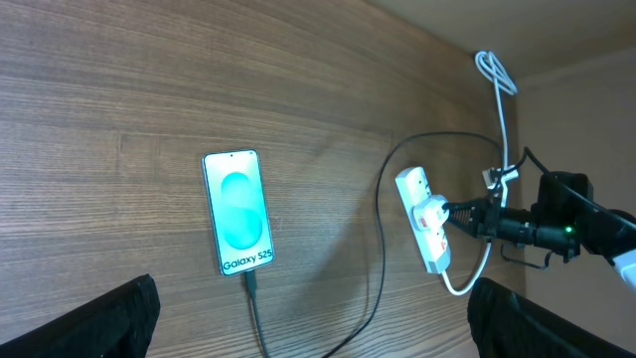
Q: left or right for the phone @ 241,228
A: Left
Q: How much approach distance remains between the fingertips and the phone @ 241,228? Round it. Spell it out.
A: Twenty-five centimetres
